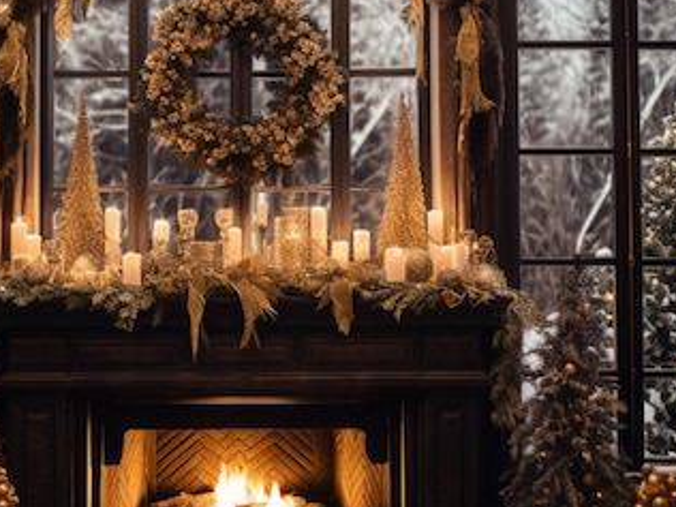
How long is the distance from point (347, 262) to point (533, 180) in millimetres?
1140

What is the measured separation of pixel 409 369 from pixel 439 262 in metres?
0.45

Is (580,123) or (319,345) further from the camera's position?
(580,123)

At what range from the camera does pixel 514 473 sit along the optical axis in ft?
15.9

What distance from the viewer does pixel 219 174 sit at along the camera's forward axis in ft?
17.8

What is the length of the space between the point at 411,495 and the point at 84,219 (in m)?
1.78

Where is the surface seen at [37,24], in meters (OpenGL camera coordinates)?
(-1.36, 1.03, -5.46)

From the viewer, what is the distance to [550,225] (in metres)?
5.80

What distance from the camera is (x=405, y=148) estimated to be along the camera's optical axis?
212 inches

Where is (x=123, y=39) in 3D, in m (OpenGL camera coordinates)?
(-1.01, 1.00, -5.70)

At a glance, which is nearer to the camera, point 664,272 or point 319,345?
point 319,345

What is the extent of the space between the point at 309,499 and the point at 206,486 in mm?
475

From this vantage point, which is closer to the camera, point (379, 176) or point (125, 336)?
point (125, 336)

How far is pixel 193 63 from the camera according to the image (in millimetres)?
5426

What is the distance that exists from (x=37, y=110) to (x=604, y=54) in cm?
264

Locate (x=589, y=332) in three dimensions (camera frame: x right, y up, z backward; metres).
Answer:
(0.94, -0.30, -4.73)

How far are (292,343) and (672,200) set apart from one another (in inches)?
81.4

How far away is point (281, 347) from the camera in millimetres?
4895

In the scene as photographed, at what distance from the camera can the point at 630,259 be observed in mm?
5795

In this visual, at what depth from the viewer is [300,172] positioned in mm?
5721

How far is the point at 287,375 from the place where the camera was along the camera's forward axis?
489 centimetres
